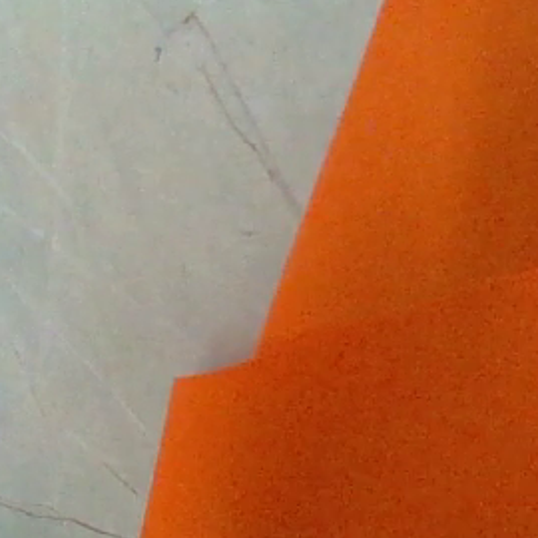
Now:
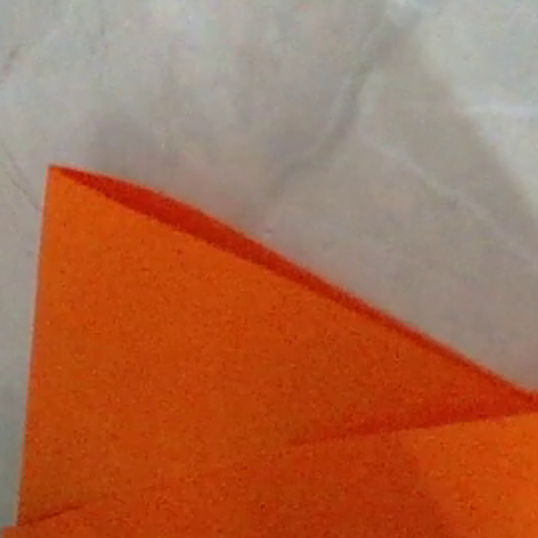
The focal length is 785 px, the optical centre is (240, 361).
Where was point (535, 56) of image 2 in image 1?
out of view
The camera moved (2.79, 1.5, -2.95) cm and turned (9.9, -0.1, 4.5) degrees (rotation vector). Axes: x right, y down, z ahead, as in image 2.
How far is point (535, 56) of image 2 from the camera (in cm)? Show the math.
Same point in image 1: out of view, so can't triangulate
Depth ~ 5.8 cm
